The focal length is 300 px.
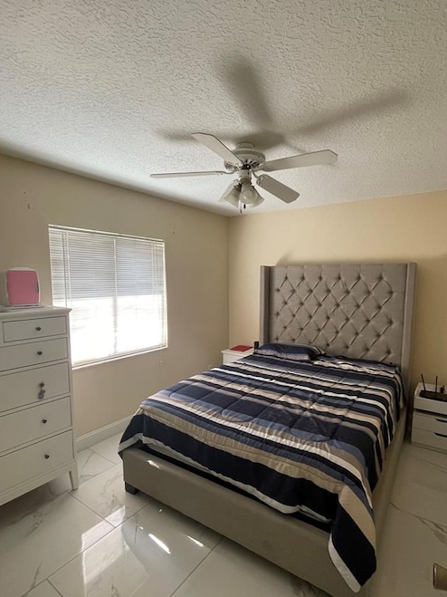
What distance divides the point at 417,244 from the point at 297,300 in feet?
4.50

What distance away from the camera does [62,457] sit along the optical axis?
2237mm

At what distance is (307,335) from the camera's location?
3494 millimetres

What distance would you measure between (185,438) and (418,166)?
2.64m

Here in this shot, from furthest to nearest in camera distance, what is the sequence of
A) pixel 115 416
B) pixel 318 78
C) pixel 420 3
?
pixel 115 416 > pixel 318 78 > pixel 420 3

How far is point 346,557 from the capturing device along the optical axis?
1248 mm

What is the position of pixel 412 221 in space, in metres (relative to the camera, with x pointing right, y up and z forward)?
(1.95, 0.78, 3.03)

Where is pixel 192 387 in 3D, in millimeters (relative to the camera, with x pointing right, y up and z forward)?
(-238, -714, 2395)

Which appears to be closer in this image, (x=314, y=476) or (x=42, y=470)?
(x=314, y=476)

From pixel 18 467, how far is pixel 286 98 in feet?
8.94

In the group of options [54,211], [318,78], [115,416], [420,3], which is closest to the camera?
[420,3]

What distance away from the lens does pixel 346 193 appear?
3069 millimetres

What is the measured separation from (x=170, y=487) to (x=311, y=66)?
240 centimetres

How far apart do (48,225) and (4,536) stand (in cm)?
219

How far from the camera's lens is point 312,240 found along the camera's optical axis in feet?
11.9

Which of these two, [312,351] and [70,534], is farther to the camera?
[312,351]

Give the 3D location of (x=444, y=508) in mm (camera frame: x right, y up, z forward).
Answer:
(1540, -1461, 1915)

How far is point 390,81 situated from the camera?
138cm

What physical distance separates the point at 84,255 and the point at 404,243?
3.17 metres

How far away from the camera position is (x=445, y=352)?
2.87m

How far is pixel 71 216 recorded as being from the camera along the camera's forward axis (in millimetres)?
2756

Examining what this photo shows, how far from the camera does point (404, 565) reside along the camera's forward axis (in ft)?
5.06

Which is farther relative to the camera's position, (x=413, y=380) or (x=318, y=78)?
(x=413, y=380)
